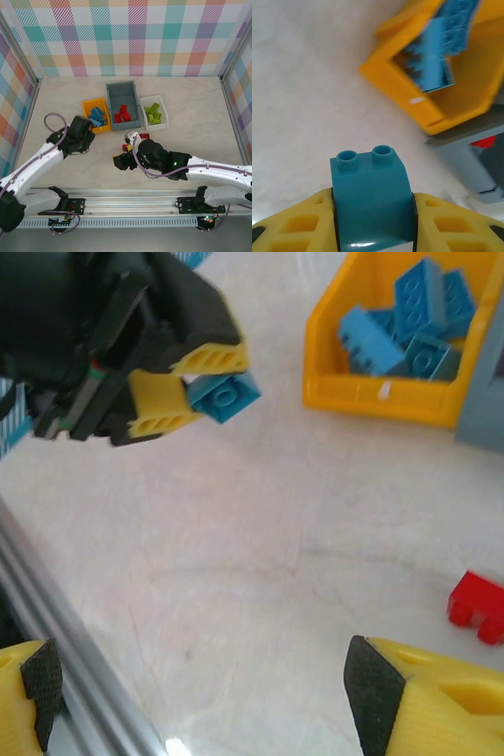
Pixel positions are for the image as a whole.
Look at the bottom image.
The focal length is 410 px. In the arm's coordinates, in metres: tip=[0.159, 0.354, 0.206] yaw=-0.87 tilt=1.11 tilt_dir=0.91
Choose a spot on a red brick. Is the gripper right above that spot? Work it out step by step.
Red brick: at (489, 606)
Going straight down, the gripper lands at: (334, 739)
Gap right in the image ≈ 0.095 m
Gap up in the image ≈ 0.054 m
Image right, in the arm's axes = (cos(yaw), sin(yaw)) = (cos(-0.87), sin(-0.87)) = (0.645, -0.764)
Image up, in the arm's axes = (-sin(yaw), cos(yaw)) = (0.764, 0.645)
Move = gap right × image right + gap up × image up = 0.095 × (0.645, -0.764) + 0.054 × (0.764, 0.645) = (0.103, -0.038) m
Target = tip + move = (0.159, 0.354) + (0.103, -0.038) = (0.262, 0.316) m
Distance to move = √(0.103² + (-0.038)²) = 0.110 m
Lined up (within 0.02 m)? 0.110 ≥ 0.02, so no
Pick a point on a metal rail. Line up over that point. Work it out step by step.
Metal rail: at (64, 630)
Going straight down, the gripper lands at: (334, 739)
Gap right in the image ≈ -0.217 m
Gap up in the image ≈ 0.095 m
Image right, in the arm's axes = (cos(yaw), sin(yaw)) = (cos(-0.87), sin(-0.87)) = (0.645, -0.764)
Image up, in the arm's axes = (-sin(yaw), cos(yaw)) = (0.764, 0.645)
Move = gap right × image right + gap up × image up = -0.217 × (0.645, -0.764) + 0.095 × (0.764, 0.645) = (-0.067, 0.227) m
Target = tip + move = (0.159, 0.354) + (-0.067, 0.227) = (0.092, 0.581) m
Distance to move = √((-0.067)² + 0.227²) = 0.237 m
Lined up before the move (within 0.02 m)? 0.237 ≥ 0.02, so no
